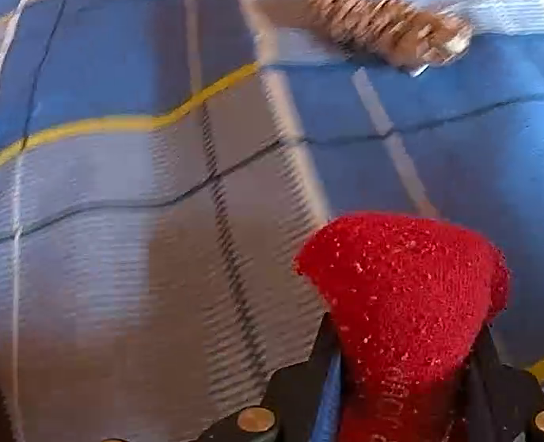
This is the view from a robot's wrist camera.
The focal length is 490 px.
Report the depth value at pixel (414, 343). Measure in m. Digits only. 0.093
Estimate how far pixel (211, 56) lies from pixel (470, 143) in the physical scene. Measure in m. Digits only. 0.131
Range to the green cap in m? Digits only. Can't see any green cap.
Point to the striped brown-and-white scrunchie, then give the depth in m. (386, 27), 0.211m
